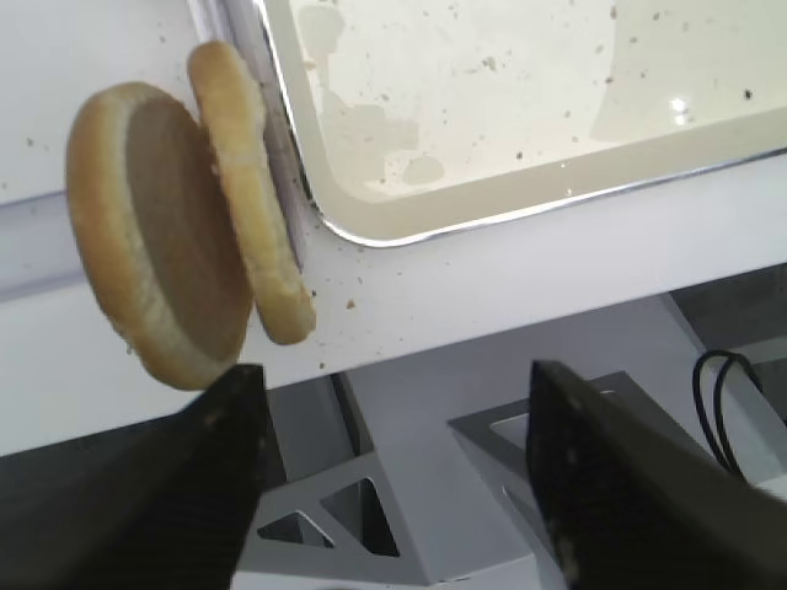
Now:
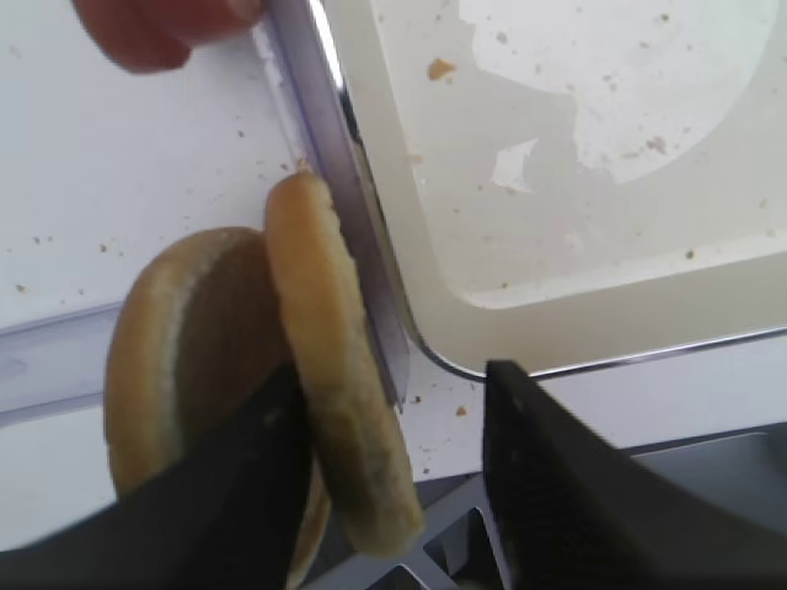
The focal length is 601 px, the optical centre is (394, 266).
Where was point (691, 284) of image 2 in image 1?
[522, 177]
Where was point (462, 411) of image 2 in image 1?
[352, 304]
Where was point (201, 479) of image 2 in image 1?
on the gripper
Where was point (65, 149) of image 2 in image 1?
[2, 45]
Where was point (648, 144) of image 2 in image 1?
[483, 62]
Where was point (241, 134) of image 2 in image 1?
[162, 39]
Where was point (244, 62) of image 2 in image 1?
out of view
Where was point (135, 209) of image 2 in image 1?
[62, 103]
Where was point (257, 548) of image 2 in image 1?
on the gripper
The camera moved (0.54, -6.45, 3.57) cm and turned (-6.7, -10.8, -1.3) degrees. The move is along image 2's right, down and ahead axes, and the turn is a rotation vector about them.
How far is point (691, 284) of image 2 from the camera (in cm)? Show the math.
Same point in image 1: (522, 177)
Lens distortion: small
Without the rotation = (522, 177) rotated by (6.7, 10.8, 1.3) degrees = (655, 100)
Shift in y = 100 - 284 = -184 px
Pixels from centre = 100 - 266 = -166 px
Depth = (focal length * move down - pixels from centre * move ahead) / shift = (601 * (-6.45) - (-166) * 3.57) / (-184) = (-3876.45 - (-592.62)) / (-184) = -3283.83 / (-184) = 17.8 cm
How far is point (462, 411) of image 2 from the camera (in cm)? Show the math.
Same point in image 1: (352, 304)
Lens distortion: small
Without the rotation = (352, 304) rotated by (6.7, 10.8, 1.3) degrees = (466, 234)
Shift in y = 234 - 411 = -177 px
Pixels from centre = 234 - 266 = -32 px
Depth = (focal length * move down - pixels from centre * move ahead) / shift = (601 * (-6.45) - (-32) * 3.57) / (-177) = (-3876.45 - (-114.24)) / (-177) = -3762.21 / (-177) = 21.3 cm
